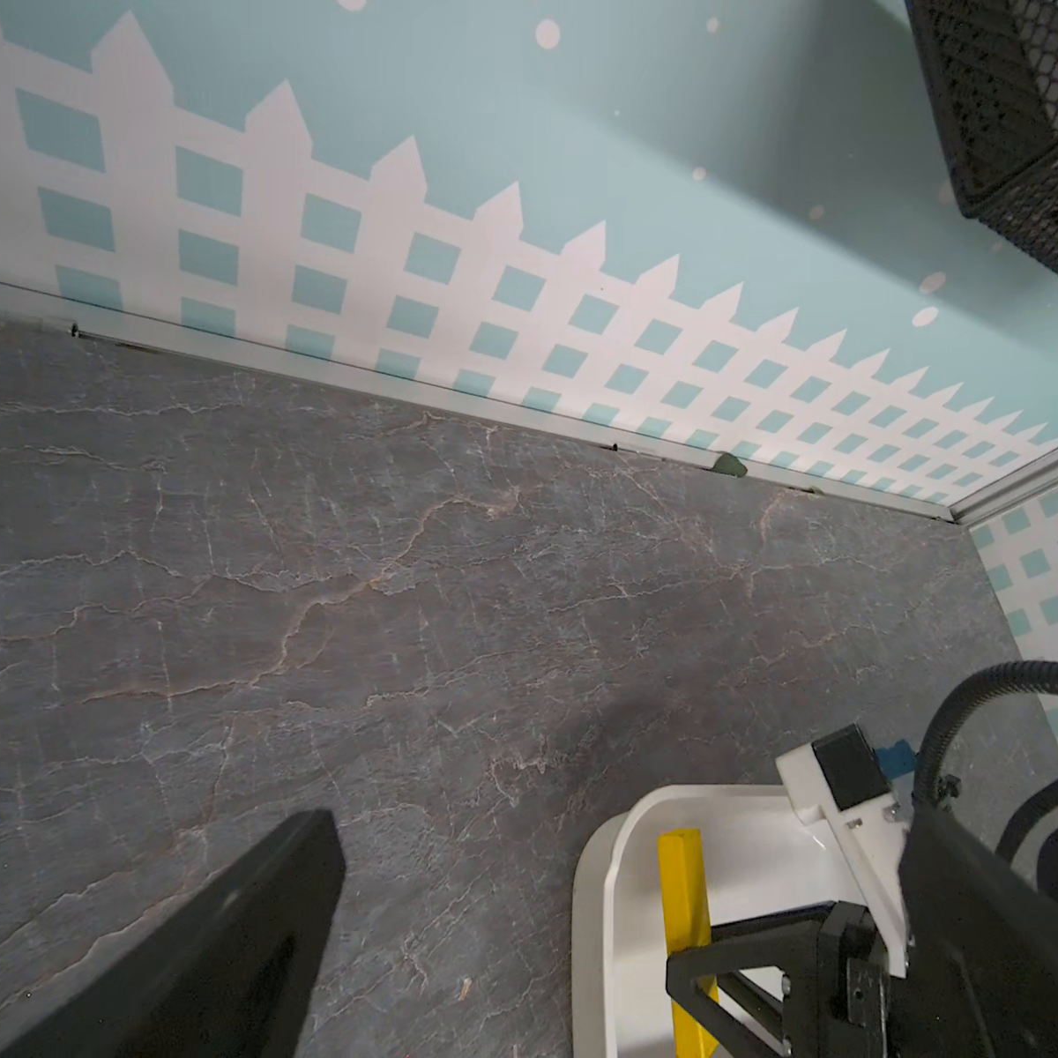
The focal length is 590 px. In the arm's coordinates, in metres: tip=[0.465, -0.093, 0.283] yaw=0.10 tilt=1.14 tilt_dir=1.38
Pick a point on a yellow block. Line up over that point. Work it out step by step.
Yellow block: pixel (681, 843)
Going straight down, the gripper lands at: (331, 908)
Gap right in the picture ≈ 0.159 m
Gap up in the picture ≈ 0.027 m
Picture right, in the arm's axes = (cos(yaw), sin(yaw)) = (cos(0.10), sin(0.10)) = (0.995, 0.100)
Picture up, in the arm's axes = (-sin(yaw), cos(yaw)) = (-0.100, 0.995)
Move = gap right × picture right + gap up × picture up = 0.159 × (0.995, 0.100) + 0.027 × (-0.100, 0.995) = (0.156, 0.043) m
Target = tip + move = (0.465, -0.093) + (0.156, 0.043) = (0.621, -0.050) m
Distance to move = √(0.156² + 0.043²) = 0.162 m
Lined up already (within 0.02 m)? 0.162 ≥ 0.02, so no
